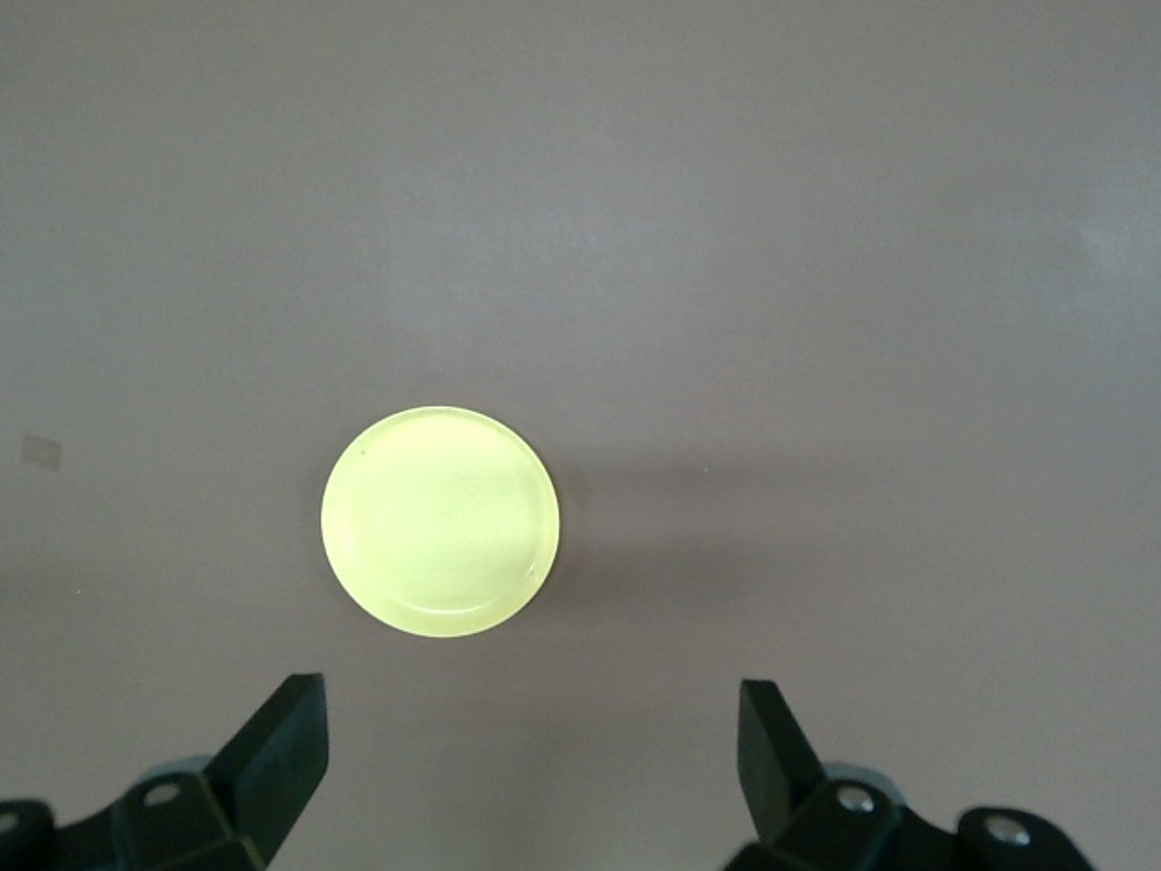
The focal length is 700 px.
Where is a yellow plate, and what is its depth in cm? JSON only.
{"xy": [441, 512], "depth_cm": 56.3}
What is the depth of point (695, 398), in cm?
55.6
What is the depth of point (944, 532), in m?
0.57
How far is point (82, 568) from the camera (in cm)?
56.4
